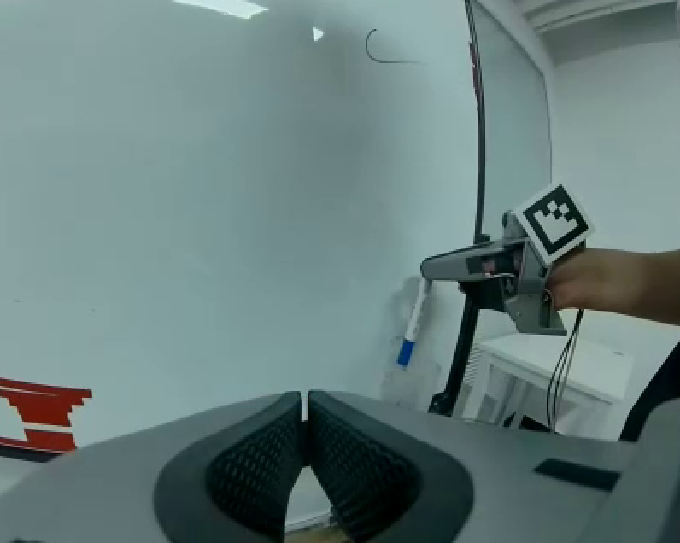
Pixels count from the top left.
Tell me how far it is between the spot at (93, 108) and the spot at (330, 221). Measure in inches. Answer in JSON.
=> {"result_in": 10.7}
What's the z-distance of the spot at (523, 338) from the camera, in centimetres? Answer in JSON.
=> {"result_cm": 121.8}
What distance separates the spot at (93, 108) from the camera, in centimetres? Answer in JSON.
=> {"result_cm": 14.5}
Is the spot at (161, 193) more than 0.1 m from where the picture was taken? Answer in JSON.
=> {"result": true}
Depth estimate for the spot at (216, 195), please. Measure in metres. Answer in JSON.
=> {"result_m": 0.224}
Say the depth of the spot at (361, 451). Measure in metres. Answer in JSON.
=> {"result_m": 0.073}
